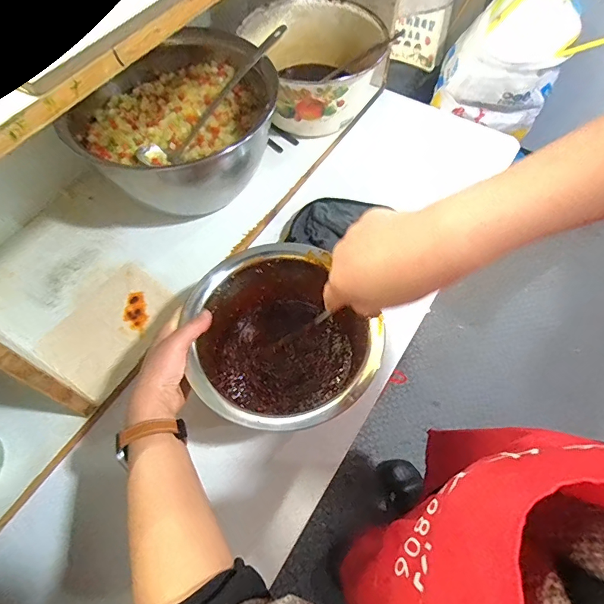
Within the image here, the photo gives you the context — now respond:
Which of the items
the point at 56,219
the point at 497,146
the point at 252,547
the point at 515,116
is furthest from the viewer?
the point at 515,116

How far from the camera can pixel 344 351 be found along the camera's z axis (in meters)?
0.511

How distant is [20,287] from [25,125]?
0.387 metres

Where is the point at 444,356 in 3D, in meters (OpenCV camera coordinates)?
(0.532, 0.204, 1.566)

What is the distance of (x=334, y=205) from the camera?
0.671 meters

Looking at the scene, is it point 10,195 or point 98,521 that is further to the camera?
point 10,195

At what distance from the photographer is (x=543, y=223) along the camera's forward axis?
226 millimetres

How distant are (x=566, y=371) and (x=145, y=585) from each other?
166.4 centimetres

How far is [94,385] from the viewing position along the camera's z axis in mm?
518

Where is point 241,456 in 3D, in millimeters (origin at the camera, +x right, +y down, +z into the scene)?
(-69, 177, 481)

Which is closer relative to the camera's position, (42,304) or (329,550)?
(42,304)

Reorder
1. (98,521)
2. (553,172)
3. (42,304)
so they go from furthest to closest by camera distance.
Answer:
(42,304) > (98,521) > (553,172)

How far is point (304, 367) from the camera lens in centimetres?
51.1

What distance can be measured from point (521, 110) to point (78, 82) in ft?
4.908

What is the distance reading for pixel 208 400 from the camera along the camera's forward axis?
1.352ft

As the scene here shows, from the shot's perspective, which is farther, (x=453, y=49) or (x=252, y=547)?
(x=453, y=49)

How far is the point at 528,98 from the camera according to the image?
1.370 meters

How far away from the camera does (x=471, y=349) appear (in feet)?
5.207

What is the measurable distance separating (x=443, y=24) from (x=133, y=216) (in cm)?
146.3

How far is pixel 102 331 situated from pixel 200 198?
0.225 m

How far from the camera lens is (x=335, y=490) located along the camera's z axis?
1.296 meters

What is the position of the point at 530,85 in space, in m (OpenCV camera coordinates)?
(0.726, -0.687, 1.338)
